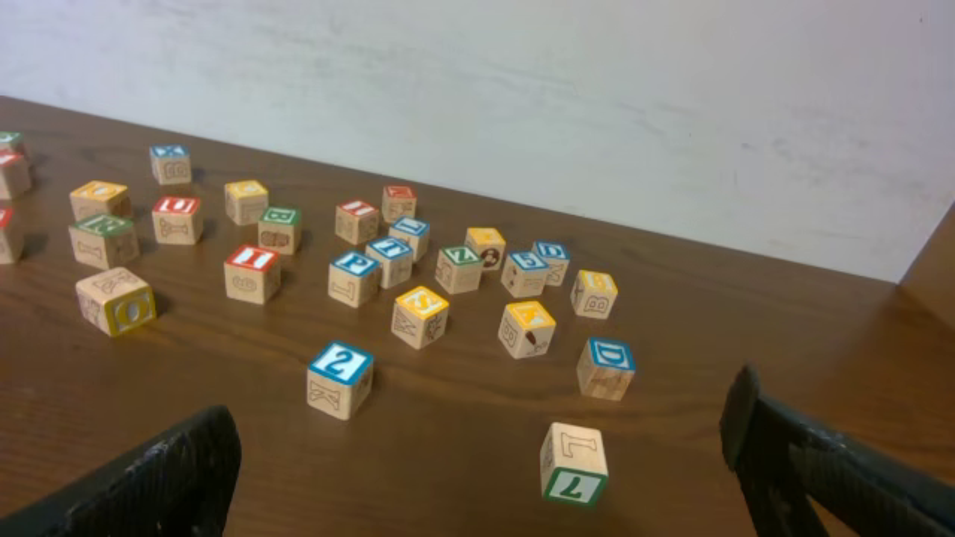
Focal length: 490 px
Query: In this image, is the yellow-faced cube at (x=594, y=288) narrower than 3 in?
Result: Yes.
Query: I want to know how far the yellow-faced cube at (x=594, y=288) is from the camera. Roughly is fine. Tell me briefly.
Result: Measured from the camera, the yellow-faced cube at (x=594, y=288) is 0.42 m away.
